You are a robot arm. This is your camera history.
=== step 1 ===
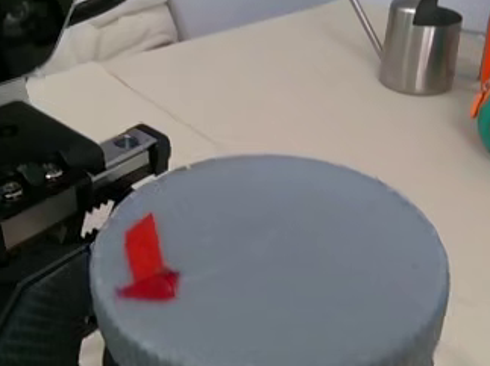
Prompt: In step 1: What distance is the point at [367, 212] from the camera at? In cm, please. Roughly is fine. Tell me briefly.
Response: The depth of the point at [367, 212] is 9 cm.

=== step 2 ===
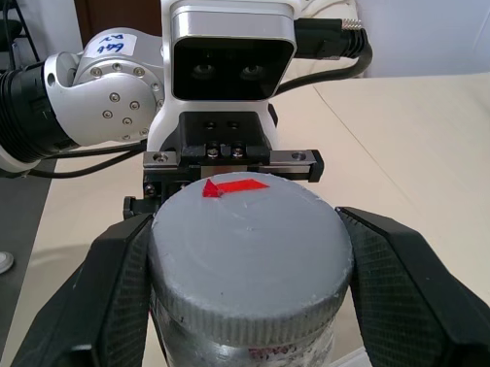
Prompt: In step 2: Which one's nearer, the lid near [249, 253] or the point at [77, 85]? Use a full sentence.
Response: Out of the lid near [249, 253] and the point at [77, 85], closest to the camera is the lid near [249, 253].

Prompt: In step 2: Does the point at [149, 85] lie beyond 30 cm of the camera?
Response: Nope

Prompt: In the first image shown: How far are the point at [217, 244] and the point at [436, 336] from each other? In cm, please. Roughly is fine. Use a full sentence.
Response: The 3D distance between the point at [217, 244] and the point at [436, 336] comes to 3 cm.

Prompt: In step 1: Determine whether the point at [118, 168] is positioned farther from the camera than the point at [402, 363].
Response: Yep

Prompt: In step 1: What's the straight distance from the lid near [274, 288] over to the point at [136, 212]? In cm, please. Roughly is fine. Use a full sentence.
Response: The distance from the lid near [274, 288] to the point at [136, 212] is 3 cm.

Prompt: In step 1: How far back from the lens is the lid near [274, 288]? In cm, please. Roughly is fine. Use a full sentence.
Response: Measured from the camera, the lid near [274, 288] is 8 cm away.

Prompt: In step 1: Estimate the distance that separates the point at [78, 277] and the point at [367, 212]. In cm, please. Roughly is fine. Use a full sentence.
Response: The distance of the point at [78, 277] from the point at [367, 212] is about 4 cm.

